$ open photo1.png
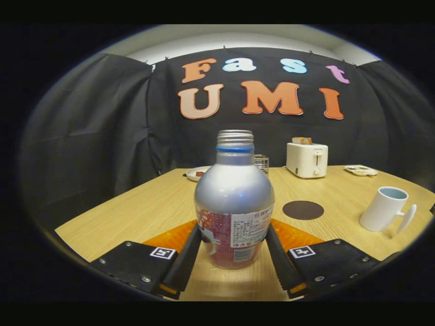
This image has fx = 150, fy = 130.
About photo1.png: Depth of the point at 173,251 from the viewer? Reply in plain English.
About 7.7 cm from the camera.
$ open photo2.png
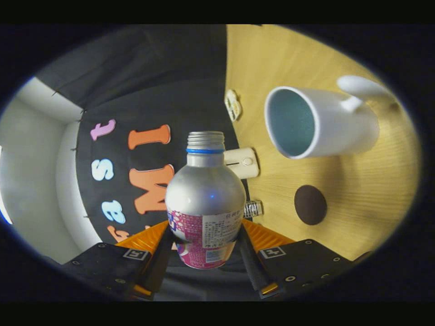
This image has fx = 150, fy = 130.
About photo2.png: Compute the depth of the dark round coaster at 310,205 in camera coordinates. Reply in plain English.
Close to 23.7 cm.
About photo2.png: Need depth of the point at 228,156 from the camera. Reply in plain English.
About 50.8 cm.
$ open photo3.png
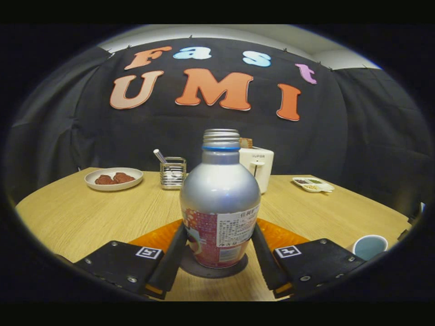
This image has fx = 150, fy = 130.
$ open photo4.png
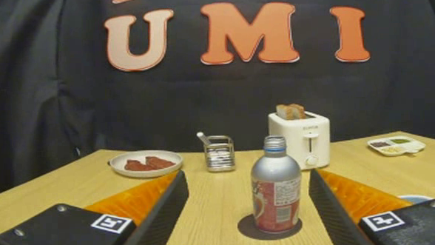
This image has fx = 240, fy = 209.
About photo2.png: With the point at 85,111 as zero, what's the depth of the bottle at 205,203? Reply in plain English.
Something like -69.0 cm.
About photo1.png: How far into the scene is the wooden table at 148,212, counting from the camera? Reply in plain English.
About 32.2 cm.
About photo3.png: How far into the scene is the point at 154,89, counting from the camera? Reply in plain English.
About 62.7 cm from the camera.
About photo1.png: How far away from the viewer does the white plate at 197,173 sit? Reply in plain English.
Maybe 66.1 cm.
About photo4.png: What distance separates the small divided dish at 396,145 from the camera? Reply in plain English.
58.3 cm.
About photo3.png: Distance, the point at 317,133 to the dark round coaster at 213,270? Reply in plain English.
Looks like 91.2 cm.
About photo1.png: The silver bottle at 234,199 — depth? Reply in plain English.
About 9.5 cm from the camera.
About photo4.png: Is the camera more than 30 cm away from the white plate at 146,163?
yes
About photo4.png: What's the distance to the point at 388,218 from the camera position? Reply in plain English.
6.6 cm, roughly.
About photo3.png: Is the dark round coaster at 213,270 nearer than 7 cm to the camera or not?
no
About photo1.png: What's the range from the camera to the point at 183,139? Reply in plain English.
About 99.8 cm.
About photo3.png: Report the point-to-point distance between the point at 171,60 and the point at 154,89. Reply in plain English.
approx 22.9 cm
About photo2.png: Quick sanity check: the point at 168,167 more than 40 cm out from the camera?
yes
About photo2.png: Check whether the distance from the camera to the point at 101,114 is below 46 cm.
no
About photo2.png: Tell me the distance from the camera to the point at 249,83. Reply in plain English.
Looks like 36.0 cm.
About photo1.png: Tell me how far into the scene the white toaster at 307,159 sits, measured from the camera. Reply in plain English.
That's 50.1 cm.
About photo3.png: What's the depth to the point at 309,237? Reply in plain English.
Around 20.2 cm.
